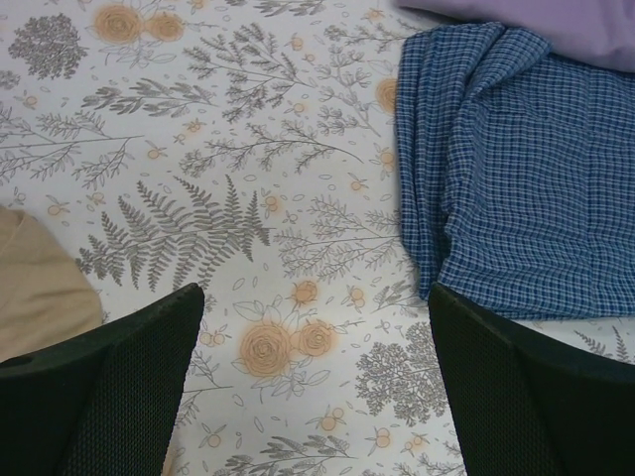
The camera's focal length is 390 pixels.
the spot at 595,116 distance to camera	37.9 cm
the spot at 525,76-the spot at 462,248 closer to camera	The spot at 462,248
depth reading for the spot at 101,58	33.6 cm
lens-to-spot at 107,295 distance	30.0 cm
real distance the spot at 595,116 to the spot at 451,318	37.6 cm
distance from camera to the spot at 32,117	31.6 cm
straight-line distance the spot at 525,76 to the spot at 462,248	20.6 cm
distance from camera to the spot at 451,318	12.1 cm
